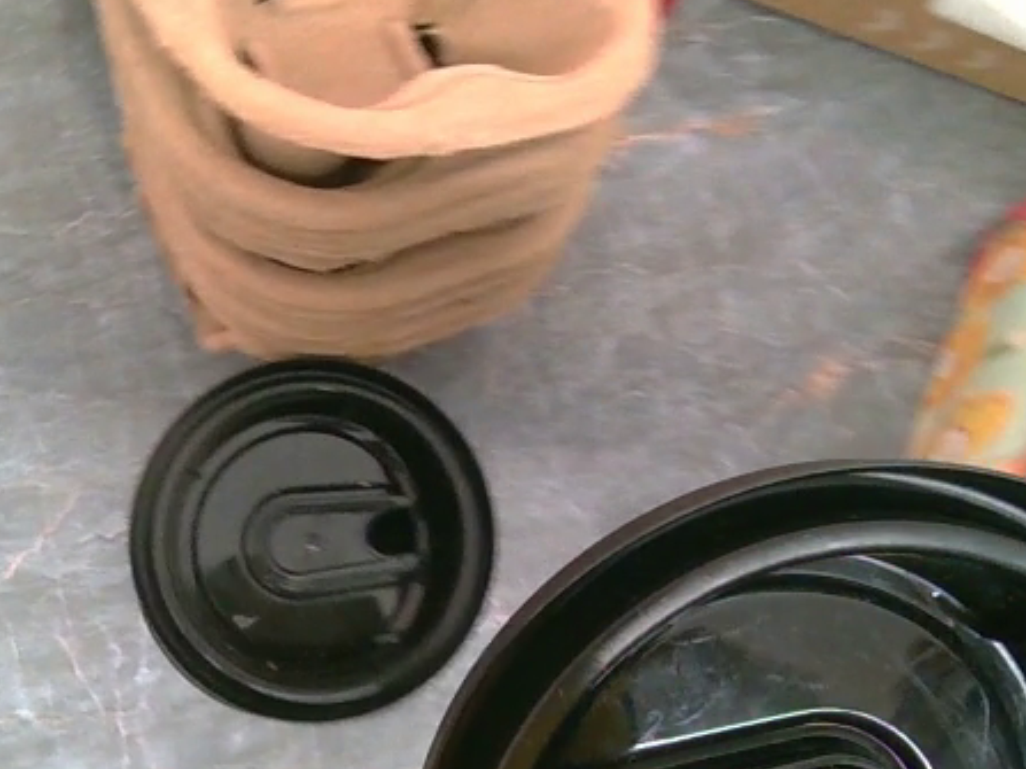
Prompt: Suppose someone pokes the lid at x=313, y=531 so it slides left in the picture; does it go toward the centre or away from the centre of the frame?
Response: Away from the centre

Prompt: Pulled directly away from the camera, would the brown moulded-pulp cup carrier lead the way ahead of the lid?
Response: No

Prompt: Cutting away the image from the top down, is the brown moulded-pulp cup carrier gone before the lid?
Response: Yes

